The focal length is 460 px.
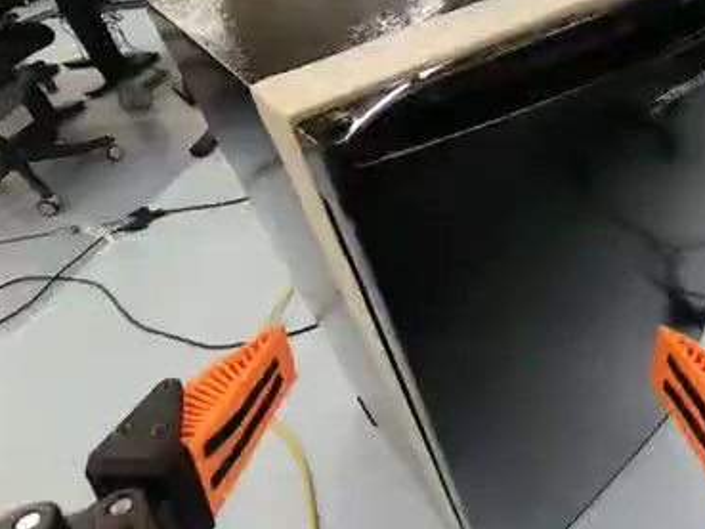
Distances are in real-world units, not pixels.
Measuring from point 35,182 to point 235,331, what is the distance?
1.249 m

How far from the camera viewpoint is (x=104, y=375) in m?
1.310

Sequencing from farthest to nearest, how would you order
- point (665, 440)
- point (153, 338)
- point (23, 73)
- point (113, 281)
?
point (23, 73) → point (113, 281) → point (153, 338) → point (665, 440)

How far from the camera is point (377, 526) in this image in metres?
0.828

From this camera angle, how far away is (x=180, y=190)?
75.95 inches

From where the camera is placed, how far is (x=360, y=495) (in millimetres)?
877

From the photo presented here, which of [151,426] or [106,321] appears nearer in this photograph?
[151,426]

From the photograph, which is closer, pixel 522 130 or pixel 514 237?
pixel 522 130

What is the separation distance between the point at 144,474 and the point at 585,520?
822 mm

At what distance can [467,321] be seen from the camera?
272 mm

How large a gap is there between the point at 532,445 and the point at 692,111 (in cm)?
34.0

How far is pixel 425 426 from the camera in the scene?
326mm

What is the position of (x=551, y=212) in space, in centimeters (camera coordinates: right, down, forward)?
(11.9, -3.1, 25.5)

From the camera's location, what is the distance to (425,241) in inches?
8.77

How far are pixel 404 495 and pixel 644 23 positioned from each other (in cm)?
84.1

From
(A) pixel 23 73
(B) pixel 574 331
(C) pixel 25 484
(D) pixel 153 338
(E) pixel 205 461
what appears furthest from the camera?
(A) pixel 23 73

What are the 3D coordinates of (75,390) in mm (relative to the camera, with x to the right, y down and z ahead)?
(-634, 298, 1296)

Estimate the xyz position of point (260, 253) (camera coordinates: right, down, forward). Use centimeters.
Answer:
(-26.0, -3.5, 150.2)

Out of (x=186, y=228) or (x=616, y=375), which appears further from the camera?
(x=186, y=228)

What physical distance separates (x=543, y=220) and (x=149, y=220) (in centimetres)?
174.9

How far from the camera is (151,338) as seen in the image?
4.454 feet

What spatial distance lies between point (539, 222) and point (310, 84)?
0.478 feet

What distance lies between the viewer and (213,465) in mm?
142
